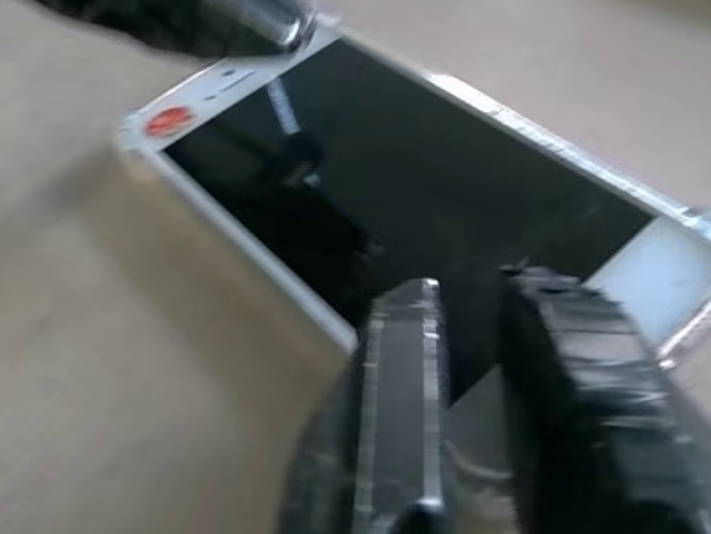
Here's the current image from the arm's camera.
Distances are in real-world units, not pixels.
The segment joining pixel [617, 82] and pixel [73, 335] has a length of 12.3 centimeters.
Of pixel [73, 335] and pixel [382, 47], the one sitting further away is pixel [382, 47].
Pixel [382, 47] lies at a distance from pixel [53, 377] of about 9.6 centimeters.
